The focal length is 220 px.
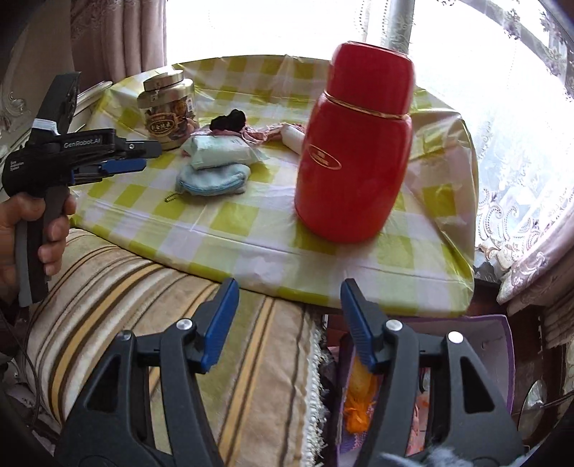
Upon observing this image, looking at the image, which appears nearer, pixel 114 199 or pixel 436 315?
pixel 436 315

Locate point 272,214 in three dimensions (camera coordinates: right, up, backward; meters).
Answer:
(-0.025, 0.012, -0.310)

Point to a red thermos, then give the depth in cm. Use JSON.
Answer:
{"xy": [355, 144], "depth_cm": 18.8}

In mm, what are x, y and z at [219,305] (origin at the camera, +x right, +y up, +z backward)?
(-32, -37, -91)

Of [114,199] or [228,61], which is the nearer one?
[114,199]

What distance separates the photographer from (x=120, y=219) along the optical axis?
28.9 cm

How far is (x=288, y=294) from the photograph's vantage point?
0.236 m

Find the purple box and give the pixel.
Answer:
[502, 341]

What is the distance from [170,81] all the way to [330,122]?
379 mm

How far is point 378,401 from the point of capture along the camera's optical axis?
0.147ft

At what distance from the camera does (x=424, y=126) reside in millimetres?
347

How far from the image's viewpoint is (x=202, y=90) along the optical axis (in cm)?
57.3

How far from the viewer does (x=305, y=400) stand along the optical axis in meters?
0.140

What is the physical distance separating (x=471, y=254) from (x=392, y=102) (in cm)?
26.5

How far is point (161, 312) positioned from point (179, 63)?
811 millimetres

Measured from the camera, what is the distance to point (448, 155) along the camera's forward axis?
0.294 metres

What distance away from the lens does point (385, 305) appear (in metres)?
0.225

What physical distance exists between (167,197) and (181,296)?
201 mm

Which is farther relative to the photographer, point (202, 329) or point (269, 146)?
point (269, 146)

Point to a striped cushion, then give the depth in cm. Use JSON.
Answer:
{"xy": [161, 287], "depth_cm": 19.8}
